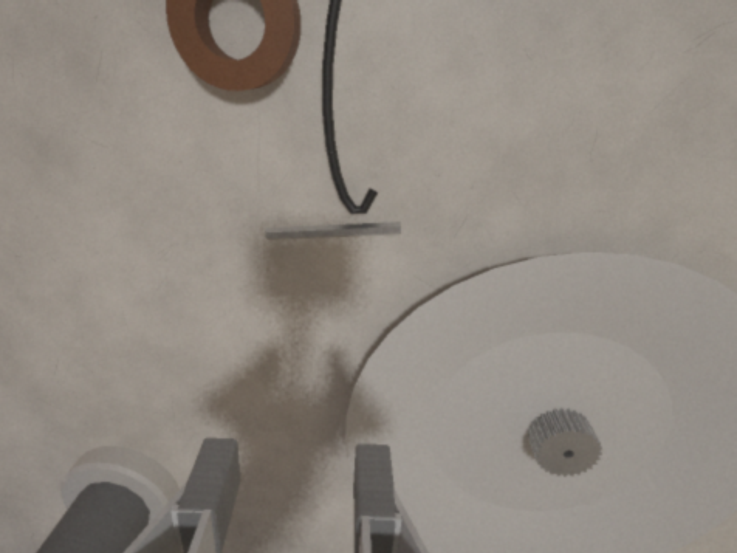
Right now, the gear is 0.224m from the gripper tips.
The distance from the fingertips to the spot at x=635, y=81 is 0.228m.
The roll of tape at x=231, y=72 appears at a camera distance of 0.215m.
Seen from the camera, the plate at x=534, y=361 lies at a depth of 0.284m.
